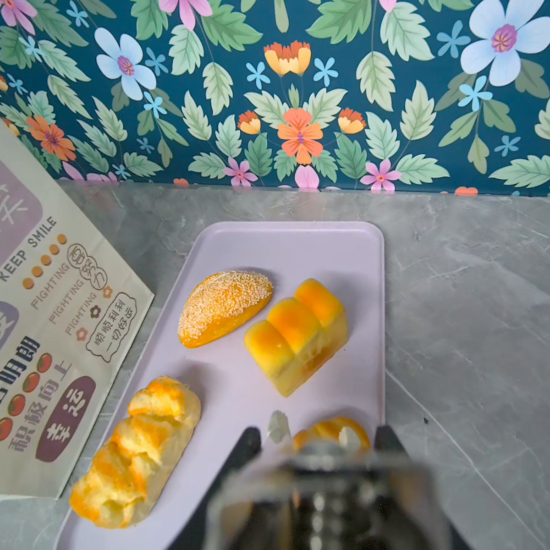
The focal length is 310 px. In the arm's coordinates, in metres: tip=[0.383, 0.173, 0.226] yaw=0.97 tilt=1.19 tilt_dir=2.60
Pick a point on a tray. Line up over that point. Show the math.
Tray: at (333, 253)
Going straight down, the gripper lands at: (353, 511)
Error right in the picture ≈ 0.000 m
Error up in the picture ≈ 0.258 m
Picture right, in the arm's axes = (cos(yaw), sin(yaw)) = (cos(0.97), sin(0.97)) = (0.565, 0.825)
Picture up, in the arm's axes = (-sin(yaw), cos(yaw)) = (-0.825, 0.565)
Move = error right * picture right + error up * picture up = 0.000 * (0.565, 0.825) + 0.258 * (-0.825, 0.565) = (-0.213, 0.146) m
Goal = tip + move = (0.383, 0.173) + (-0.213, 0.146) = (0.170, 0.319) m
Length of the move = sqrt((-0.213)^2 + 0.146^2) = 0.258 m
Already lined up (within 0.02 m)? 0.258 >= 0.02, so no
